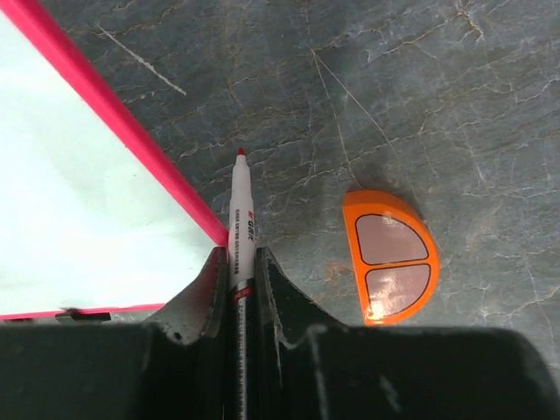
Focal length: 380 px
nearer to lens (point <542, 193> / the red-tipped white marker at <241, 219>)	the red-tipped white marker at <241, 219>
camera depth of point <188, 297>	9.3 centimeters
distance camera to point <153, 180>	11.7 centimeters
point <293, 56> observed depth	19.8 centimeters
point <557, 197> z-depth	19.1 centimeters
